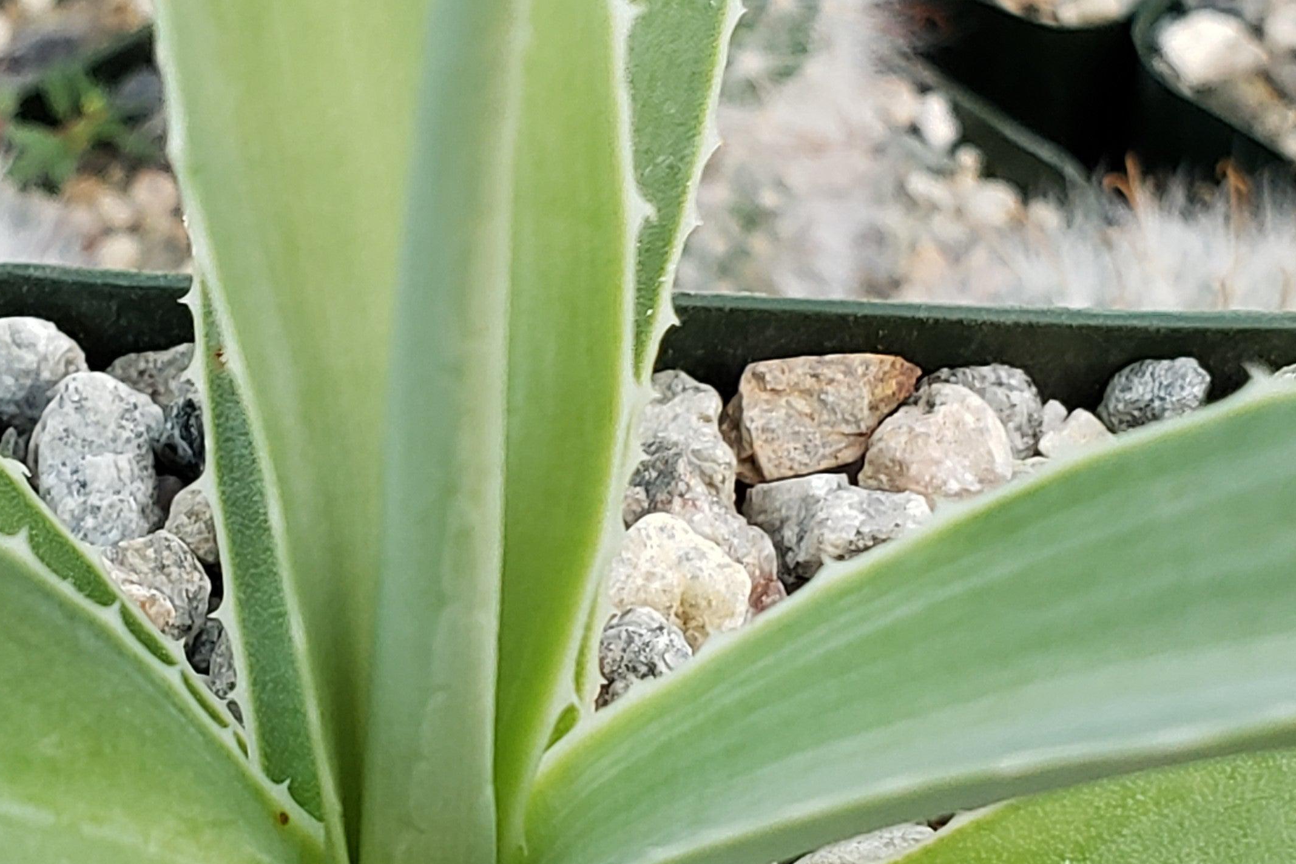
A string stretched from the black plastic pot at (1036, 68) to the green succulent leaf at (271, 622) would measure 20.2 centimetres.
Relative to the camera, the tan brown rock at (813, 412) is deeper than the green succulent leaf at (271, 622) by 4.3 centimetres.
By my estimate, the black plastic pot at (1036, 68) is 34.6 centimetres from the camera.
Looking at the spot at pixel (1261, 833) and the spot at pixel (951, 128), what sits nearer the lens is the spot at pixel (1261, 833).
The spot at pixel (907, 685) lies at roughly 13.6 centimetres from the camera.
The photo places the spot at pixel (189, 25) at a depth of 15.2 centimetres.
